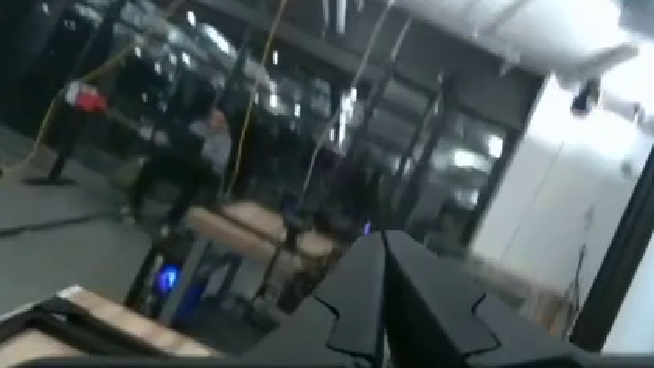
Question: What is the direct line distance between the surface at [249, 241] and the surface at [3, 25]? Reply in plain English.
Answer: roughly 3.94m

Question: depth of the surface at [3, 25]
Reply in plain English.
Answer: 4.50m.

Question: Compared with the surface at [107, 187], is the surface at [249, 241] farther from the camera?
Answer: No.

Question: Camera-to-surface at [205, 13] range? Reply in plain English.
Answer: That's 4.38m.

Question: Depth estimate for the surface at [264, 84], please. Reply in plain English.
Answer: Its depth is about 4.34m.

